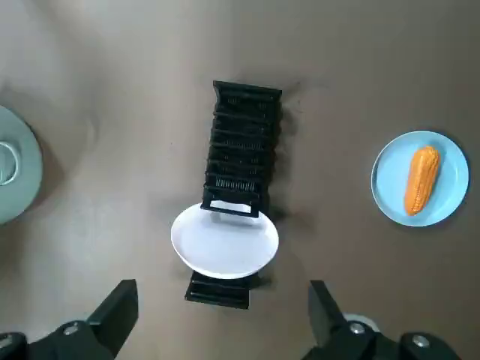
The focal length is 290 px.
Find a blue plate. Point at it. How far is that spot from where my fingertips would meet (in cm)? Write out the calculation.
Where the fingertips would meet: at (225, 283), depth: about 15.6 cm
Blue plate: at (391, 169), depth: about 57.2 cm
Forward = object depth - fingertip depth = 57.2 - 15.6 = 41.6 cm
Right of the fingertips: about 30.6 cm
Down from the fingertips: about -7.9 cm
Distance = sqrt(forward^2 + right^2 + down^2) = sqrt(41.6^2 + 30.6^2 + (-7.9)^2) = 52.2 cm
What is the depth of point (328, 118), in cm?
57.0
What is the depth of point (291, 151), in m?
0.578
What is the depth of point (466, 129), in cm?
56.2
